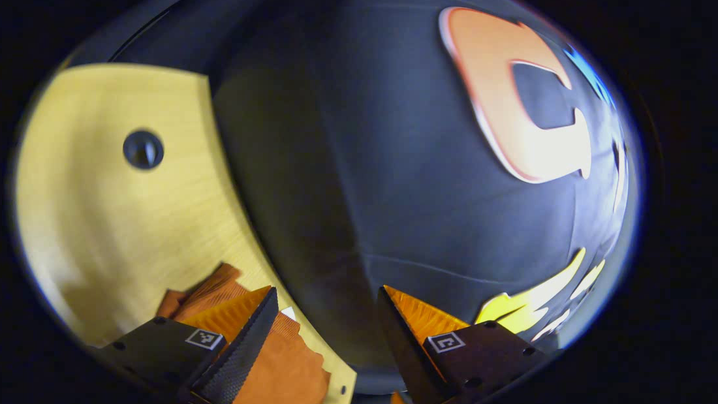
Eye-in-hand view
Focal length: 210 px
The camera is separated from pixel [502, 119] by 15.5 centimeters.
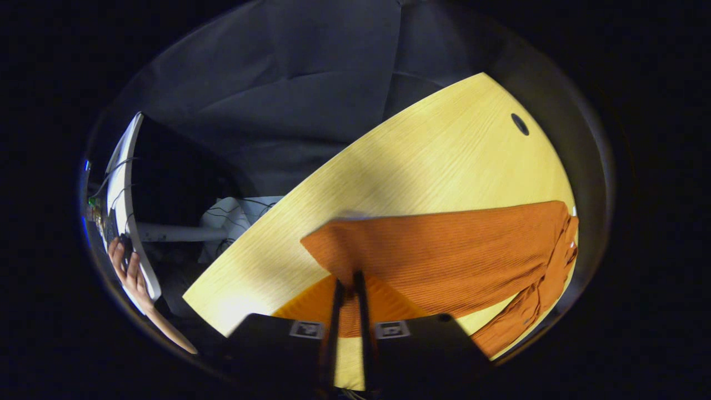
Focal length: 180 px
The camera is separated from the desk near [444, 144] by 16.5 centimeters.
